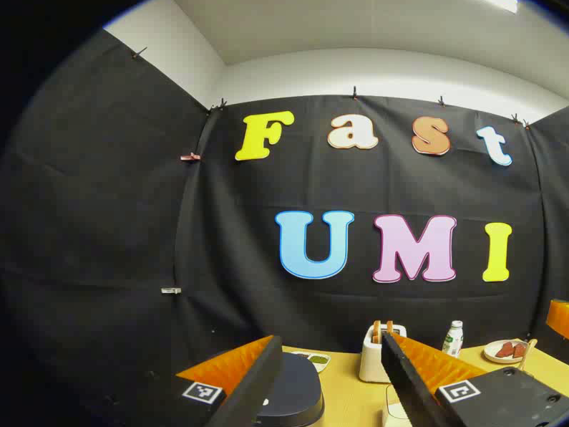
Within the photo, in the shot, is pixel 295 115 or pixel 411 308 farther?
pixel 295 115

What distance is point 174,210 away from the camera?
1056 mm

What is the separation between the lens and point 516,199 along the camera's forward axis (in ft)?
2.03

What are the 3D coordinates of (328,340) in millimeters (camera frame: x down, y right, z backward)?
(611, 160, -823)

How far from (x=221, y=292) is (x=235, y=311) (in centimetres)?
11.6

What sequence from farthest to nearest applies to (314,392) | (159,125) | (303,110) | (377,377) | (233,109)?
(233,109), (303,110), (159,125), (377,377), (314,392)

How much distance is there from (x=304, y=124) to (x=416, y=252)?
861mm

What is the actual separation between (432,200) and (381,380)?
815 mm

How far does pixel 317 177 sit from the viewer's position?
3.257 feet

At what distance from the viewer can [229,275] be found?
3.247 feet

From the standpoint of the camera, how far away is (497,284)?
0.58 m

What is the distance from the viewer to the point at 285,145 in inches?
42.10

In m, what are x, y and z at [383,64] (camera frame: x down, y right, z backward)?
(-1.131, 0.560, -1.090)

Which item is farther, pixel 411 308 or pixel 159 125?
pixel 159 125

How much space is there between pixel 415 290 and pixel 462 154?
0.76m

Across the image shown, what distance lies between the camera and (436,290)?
2.364 feet

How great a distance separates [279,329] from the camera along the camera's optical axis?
2.888ft
